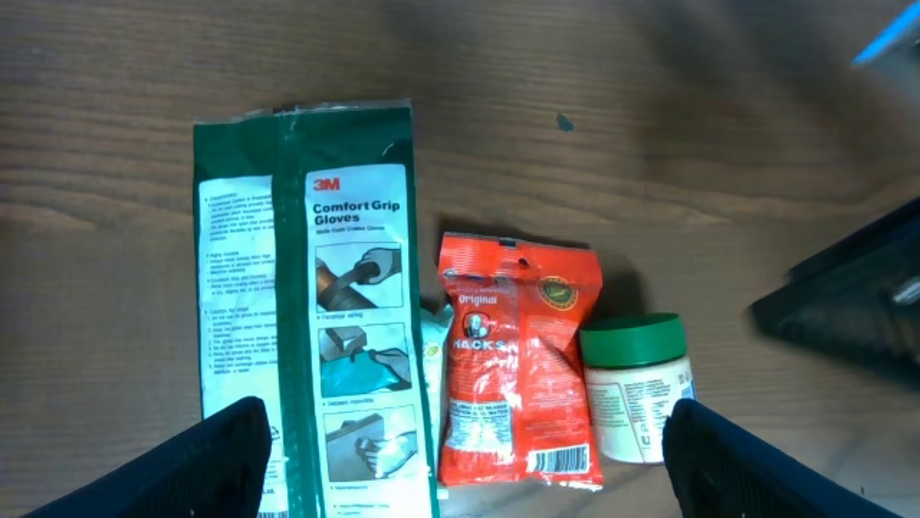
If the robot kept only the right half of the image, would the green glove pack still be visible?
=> no
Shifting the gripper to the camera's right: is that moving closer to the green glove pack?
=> no
